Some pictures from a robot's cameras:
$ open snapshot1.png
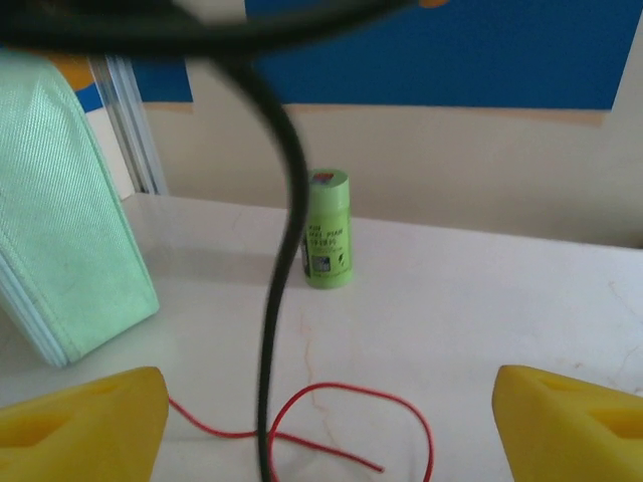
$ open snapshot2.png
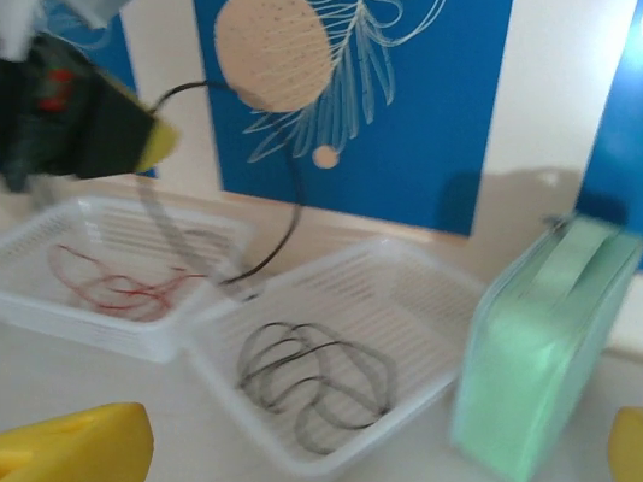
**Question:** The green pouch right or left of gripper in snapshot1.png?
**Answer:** left

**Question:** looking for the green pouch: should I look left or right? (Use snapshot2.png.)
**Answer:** right

